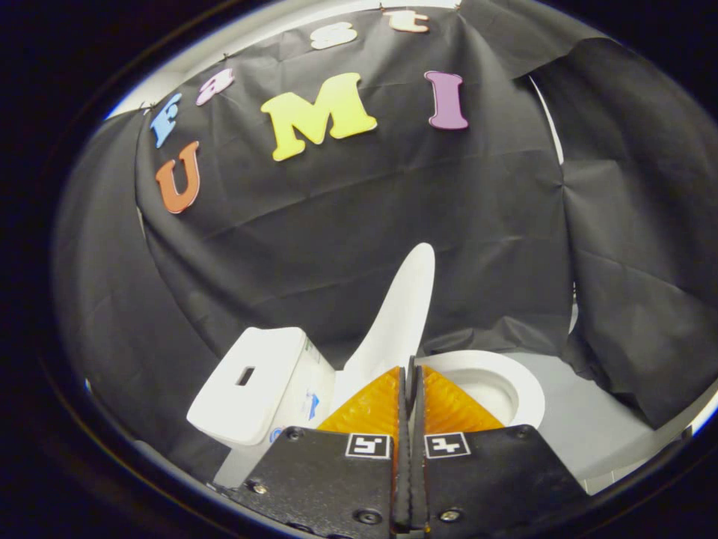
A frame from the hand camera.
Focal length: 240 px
Under 270 mm from the camera, the small dark flush button at <244, 376>?
No

How far off is the spot at pixel <426, 168> from whoever took this picture? No need to be exact. Use a full sentence.
The camera is separated from the spot at pixel <426, 168> by 787 mm.

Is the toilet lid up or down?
Up

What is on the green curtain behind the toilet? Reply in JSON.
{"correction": "The curtain is black, not green", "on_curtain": "colourful letters"}

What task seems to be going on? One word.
Unclear

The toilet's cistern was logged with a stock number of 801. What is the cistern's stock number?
The cistern's stock number is 801.

Depth estimate for the spot at pixel <478, 108>, please. No need to be exact. Use a full sentence.
The camera is separated from the spot at pixel <478, 108> by 610 mm.

How far back from the lens is the spot at pixel <365, 245>? No need to be exact. Use a full sentence.
The spot at pixel <365, 245> has a depth from the camera of 953 mm.

